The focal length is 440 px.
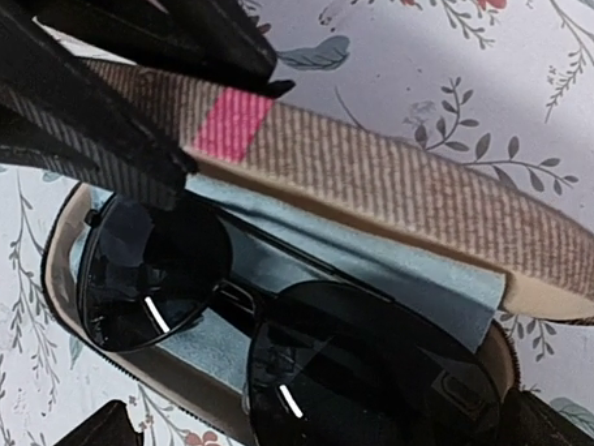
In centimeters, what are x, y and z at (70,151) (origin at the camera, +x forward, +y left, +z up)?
(7.3, 4.1, 1.2)

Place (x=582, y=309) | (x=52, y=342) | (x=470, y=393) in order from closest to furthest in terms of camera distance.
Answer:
(x=582, y=309) < (x=470, y=393) < (x=52, y=342)

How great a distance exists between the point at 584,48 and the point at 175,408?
0.618 ft

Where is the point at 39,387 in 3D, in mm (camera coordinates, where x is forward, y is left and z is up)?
(169, 116, -75)

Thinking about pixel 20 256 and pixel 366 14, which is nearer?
pixel 366 14

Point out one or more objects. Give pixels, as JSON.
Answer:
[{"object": "black wire-framed sunglasses", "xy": [287, 346]}]

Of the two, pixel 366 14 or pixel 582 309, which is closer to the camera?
pixel 582 309

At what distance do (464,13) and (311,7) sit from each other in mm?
55

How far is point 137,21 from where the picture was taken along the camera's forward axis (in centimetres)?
9.3

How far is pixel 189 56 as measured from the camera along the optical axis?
0.089 m

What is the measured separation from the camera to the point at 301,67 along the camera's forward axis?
14.8cm

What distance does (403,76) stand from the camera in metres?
0.137

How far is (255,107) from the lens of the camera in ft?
0.212

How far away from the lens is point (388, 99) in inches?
5.40

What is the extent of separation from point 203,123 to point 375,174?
27mm

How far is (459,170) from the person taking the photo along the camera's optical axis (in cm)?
5.6

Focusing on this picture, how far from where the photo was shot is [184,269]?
0.369 ft

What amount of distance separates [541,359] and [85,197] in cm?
16.1
